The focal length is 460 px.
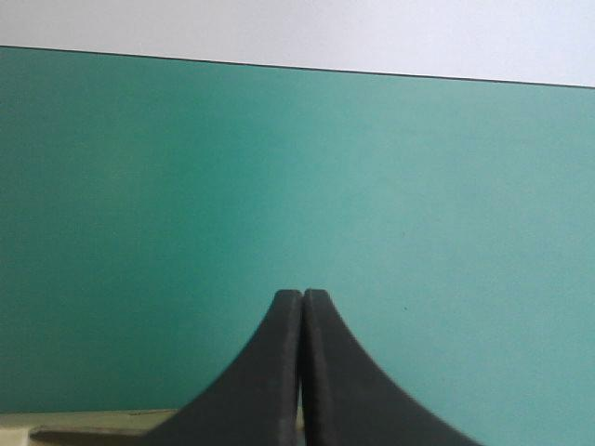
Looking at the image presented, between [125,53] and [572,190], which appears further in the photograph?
[125,53]

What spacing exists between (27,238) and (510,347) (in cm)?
36.8

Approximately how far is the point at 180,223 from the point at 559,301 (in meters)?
0.274

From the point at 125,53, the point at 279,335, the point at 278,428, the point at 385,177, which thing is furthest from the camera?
the point at 125,53

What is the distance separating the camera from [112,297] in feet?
1.143

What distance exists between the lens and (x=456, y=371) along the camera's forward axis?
295 millimetres

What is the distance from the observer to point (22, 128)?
415mm

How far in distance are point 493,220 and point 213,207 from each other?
209 millimetres

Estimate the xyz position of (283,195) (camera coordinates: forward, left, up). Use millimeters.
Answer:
(361, 11, 5)

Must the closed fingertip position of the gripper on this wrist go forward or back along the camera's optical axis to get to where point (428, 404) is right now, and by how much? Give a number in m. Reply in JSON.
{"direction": "forward", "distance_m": 0.168}

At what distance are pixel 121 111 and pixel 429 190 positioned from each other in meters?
0.275

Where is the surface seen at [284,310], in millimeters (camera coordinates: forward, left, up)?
(104, 3, -25)

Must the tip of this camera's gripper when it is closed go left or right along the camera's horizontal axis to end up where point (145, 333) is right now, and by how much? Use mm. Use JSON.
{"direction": "left", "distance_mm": 111}

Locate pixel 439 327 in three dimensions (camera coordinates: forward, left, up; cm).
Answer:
(30.6, -9.5, -8.4)

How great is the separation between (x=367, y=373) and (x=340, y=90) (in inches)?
13.20

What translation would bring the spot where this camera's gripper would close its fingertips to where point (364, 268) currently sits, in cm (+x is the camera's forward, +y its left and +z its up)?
(20.7, -4.8, -1.6)

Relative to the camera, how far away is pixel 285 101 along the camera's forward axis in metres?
0.394

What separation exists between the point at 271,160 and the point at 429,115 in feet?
0.429

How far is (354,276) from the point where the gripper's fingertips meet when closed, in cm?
21.1

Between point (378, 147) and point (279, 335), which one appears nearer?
point (279, 335)

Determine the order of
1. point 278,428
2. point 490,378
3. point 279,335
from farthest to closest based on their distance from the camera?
point 490,378
point 279,335
point 278,428

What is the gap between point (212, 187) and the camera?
1.223 ft

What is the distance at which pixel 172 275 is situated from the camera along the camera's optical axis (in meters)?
0.349

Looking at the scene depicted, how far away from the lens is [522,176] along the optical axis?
0.337 m

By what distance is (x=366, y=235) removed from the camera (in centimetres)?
33.8

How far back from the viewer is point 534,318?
30.0 centimetres

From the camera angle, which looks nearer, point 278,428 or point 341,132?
point 278,428
